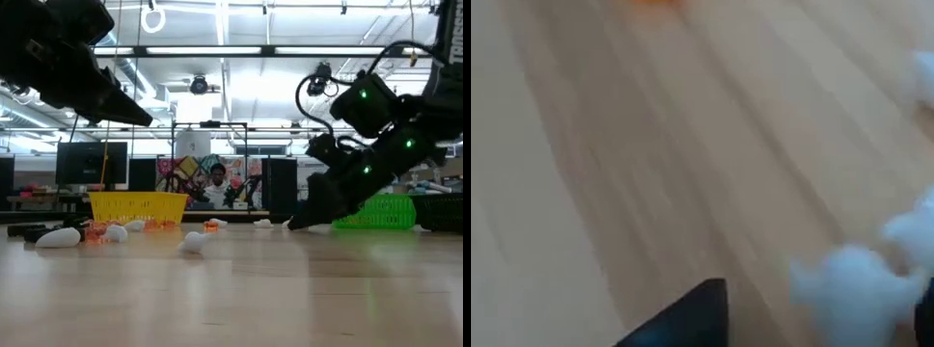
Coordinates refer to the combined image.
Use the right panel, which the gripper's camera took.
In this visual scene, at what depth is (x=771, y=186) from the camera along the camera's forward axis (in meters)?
0.132

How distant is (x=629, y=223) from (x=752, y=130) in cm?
4.1

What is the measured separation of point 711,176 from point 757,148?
0.015m

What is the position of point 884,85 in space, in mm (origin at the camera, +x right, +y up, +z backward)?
(53, 25, -151)

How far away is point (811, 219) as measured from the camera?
12.5 cm

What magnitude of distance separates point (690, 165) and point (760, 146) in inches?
0.73

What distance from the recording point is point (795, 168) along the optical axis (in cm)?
13.5

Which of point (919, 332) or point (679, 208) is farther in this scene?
point (679, 208)

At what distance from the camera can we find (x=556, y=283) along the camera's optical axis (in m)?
0.120

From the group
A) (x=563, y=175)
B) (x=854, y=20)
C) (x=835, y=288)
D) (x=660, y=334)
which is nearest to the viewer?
(x=660, y=334)

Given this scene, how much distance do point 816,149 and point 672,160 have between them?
1.46 inches

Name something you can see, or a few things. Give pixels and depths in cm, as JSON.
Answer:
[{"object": "small white ghost", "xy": [854, 304], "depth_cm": 10.8}]

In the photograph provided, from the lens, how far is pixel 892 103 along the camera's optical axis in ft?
0.479

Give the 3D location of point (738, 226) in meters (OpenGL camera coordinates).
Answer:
(0.009, -0.012, -0.125)

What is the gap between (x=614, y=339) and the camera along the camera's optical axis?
11.1cm

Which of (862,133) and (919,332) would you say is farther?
(862,133)

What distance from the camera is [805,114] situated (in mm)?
146

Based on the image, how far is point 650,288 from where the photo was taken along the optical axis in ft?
0.385
